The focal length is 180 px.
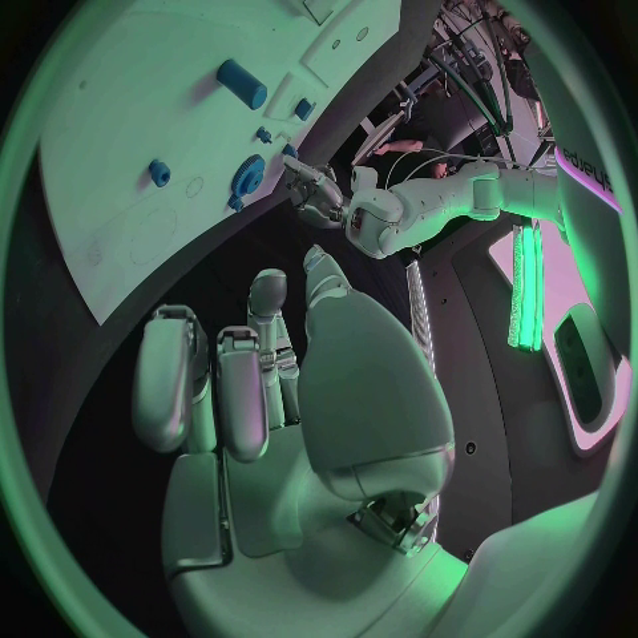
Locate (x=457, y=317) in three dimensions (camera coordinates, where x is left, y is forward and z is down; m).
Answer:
(-1.456, 1.476, -0.017)

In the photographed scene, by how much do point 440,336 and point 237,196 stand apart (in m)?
1.94

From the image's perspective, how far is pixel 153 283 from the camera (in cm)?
19.2

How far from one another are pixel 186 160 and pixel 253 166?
116mm

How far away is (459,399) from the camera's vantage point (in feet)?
3.62

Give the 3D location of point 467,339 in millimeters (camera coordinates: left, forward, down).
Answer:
(-1399, 1285, 150)

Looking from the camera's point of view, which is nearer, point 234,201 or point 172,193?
point 172,193

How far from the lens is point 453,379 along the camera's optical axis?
1.22 metres

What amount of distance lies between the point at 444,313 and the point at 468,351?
505 millimetres

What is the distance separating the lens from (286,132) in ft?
0.75

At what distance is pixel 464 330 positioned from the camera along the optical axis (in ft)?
4.43

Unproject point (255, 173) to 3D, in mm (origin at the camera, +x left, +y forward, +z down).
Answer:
(86, 224, -172)

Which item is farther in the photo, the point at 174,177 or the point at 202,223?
the point at 202,223

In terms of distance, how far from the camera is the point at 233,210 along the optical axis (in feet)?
0.92

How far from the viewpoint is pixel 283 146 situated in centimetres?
26.1

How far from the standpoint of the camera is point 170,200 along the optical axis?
0.13m

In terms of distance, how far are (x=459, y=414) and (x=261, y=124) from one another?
5.486 ft

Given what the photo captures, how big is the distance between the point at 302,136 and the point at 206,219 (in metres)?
0.22

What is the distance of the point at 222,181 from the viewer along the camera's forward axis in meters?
0.19

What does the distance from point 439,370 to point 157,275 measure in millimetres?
1852

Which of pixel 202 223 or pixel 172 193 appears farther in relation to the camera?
pixel 202 223
